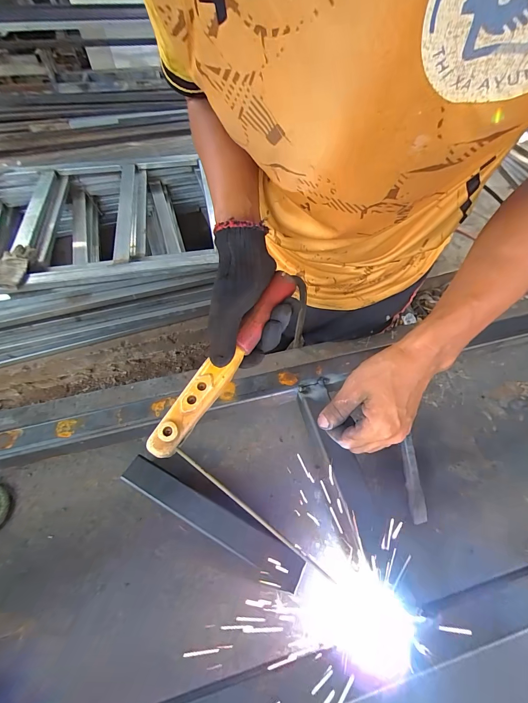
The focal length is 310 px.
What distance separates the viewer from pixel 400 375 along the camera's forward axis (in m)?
0.29

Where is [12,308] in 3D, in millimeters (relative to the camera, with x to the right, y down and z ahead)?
(-836, -139, 1029)

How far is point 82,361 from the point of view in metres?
1.27

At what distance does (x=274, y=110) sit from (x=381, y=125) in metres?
0.08

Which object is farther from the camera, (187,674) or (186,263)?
(186,263)

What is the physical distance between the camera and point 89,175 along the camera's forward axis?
1.60 meters

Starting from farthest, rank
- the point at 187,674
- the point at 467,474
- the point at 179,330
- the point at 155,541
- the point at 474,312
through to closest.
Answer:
the point at 179,330, the point at 467,474, the point at 155,541, the point at 187,674, the point at 474,312

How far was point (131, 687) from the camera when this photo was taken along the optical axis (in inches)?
12.36

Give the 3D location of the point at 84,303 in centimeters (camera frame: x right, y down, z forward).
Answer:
(-67.4, -17.8, 116.4)

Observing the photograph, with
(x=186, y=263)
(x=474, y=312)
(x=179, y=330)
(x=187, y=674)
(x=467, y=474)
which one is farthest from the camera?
(x=179, y=330)

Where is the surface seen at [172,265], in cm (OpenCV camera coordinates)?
(-34.0, -31.8, 115.6)

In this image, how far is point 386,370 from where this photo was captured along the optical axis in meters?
0.29

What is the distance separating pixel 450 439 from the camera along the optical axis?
1.640 ft

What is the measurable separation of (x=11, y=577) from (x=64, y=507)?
0.09 m

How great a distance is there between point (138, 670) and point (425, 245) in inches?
23.52

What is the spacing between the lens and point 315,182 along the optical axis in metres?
0.27

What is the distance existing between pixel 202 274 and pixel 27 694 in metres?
1.18

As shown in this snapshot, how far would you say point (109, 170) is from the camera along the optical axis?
1558mm

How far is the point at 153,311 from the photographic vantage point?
1.27 meters

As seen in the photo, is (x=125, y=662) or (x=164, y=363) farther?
(x=164, y=363)

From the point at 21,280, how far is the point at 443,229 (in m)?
1.25

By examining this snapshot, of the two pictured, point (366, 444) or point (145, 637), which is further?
point (145, 637)

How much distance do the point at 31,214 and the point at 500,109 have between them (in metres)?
1.71
